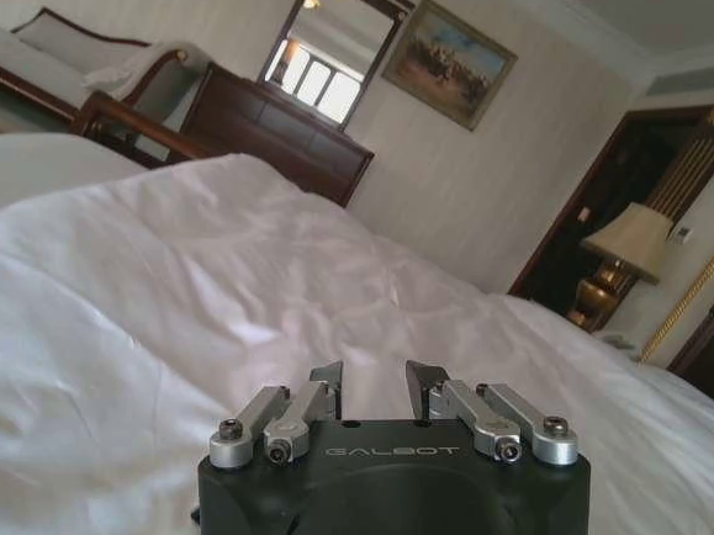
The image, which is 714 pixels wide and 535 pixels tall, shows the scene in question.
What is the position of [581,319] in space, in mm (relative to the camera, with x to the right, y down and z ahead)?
(1231, 288, 2668)

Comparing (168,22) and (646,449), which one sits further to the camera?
(168,22)

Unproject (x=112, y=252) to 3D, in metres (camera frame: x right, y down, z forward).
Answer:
(-0.204, -0.013, 0.402)

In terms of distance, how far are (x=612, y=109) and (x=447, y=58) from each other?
52.83 inches

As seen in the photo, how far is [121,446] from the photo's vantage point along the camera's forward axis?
27.4 cm

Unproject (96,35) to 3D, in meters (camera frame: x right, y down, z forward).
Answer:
(-1.730, -1.547, 3.180)

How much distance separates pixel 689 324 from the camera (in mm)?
2317

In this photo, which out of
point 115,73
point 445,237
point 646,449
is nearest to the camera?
point 646,449

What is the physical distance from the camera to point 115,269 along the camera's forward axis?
38.3 centimetres

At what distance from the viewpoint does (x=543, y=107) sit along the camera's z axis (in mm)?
3643

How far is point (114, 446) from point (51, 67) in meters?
3.194

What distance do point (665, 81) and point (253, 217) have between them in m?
3.639

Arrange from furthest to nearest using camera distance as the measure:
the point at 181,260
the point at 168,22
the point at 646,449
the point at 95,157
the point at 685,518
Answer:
the point at 168,22 > the point at 95,157 > the point at 646,449 > the point at 685,518 > the point at 181,260

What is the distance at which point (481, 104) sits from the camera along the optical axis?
3.590m

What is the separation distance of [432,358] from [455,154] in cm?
321.0

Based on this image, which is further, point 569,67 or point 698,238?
point 569,67

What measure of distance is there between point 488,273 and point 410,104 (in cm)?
146.6

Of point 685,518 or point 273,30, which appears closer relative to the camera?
point 685,518

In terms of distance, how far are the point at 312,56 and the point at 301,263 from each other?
9.829 feet

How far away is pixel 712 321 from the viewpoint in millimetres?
2148

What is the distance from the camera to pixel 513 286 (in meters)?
3.917

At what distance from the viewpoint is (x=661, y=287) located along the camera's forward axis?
101.44 inches

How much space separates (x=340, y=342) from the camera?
546 mm
